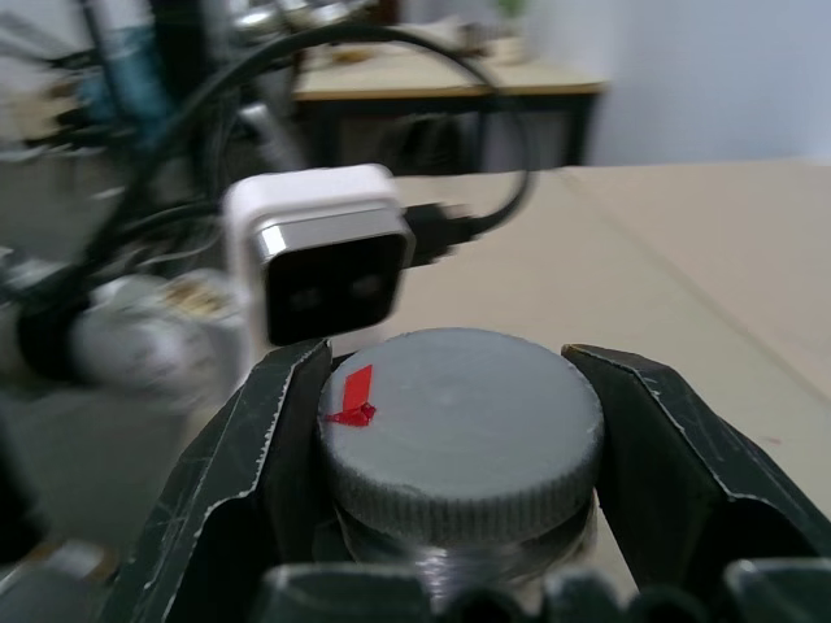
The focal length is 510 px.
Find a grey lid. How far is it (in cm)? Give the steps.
Position in the image: (477, 451)
Endpoints: (322, 442), (603, 431)
Apparent span = sqrt((603 - 322)**2 + (442 - 431)**2) = 281 px
Actual span ~ 4.2 cm
Distance = focal length * actual span / apparent span = 510 * 4.2 / 281 = 7.6 cm
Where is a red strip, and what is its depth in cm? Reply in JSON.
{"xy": [356, 414], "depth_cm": 8.0}
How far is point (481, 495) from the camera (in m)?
0.066
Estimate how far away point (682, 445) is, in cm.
6.3
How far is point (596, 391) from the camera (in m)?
0.085
